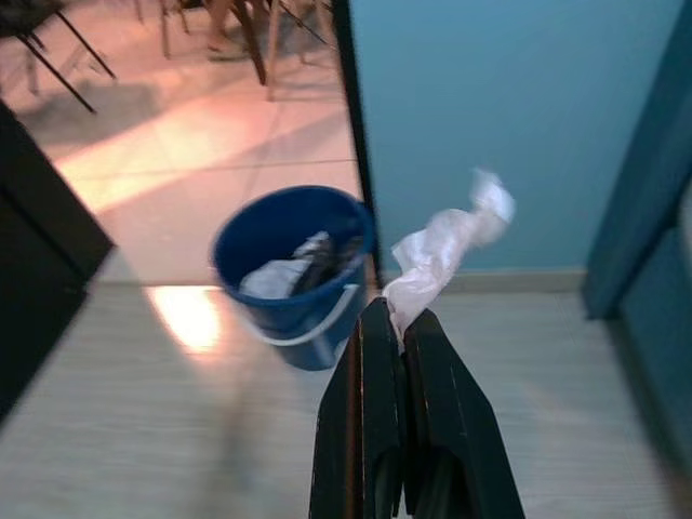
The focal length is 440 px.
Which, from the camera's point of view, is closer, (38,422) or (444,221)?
(444,221)

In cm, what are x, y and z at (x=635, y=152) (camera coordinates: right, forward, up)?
(42.7, 64.8, 14.9)

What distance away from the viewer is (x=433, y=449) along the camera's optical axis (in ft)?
0.216

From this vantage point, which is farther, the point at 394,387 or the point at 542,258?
the point at 542,258

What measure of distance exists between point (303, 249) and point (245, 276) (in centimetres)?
12.4

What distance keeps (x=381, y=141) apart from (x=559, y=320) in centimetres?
51.5

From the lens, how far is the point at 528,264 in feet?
2.903

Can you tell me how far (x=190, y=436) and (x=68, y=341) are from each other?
425mm

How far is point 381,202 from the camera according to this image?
81.2 centimetres

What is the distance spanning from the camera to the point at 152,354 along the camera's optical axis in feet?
3.185

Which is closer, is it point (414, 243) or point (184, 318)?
point (414, 243)

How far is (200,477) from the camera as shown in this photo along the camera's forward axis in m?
0.795

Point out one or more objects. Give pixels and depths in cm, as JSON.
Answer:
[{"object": "bucket", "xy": [290, 271], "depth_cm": 85.9}, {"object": "crumpled white tissue", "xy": [443, 244], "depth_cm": 10.1}]

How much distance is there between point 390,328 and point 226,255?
75.4 cm

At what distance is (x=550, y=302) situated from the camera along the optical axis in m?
0.909

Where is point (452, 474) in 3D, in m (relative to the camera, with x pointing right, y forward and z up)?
(0.016, 0.064, -0.032)

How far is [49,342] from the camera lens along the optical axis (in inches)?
39.53

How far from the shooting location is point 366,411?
67 mm
